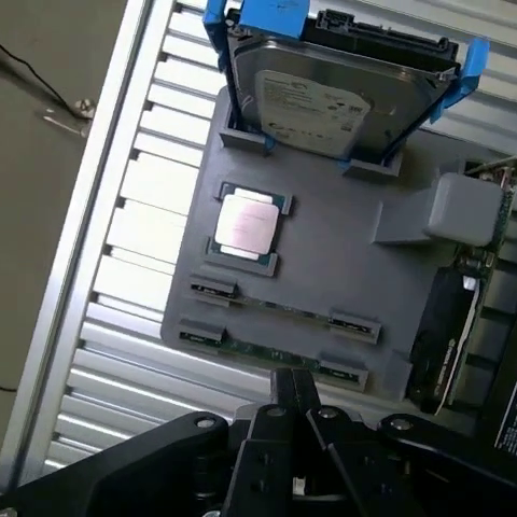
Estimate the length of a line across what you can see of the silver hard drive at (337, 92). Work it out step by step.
True size ≈ 10.1 cm
Edge pixels: (231, 68), (429, 113)
Apparent size = √((429 - 231)² + (113 - 68)²) = 203 px
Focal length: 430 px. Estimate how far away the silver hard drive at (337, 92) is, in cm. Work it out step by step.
Distance from the camera = focal length × true size / apparent size = 430 × 10.1 / 203 = 21.4 cm
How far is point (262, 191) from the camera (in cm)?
31.6
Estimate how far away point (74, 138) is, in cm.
117.1
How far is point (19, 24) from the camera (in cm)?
119.6
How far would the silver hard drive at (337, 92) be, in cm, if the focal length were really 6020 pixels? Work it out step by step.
Distance from the camera = focal length × true size / apparent size = 6020 × 10.1 / 203 = 299.5 cm
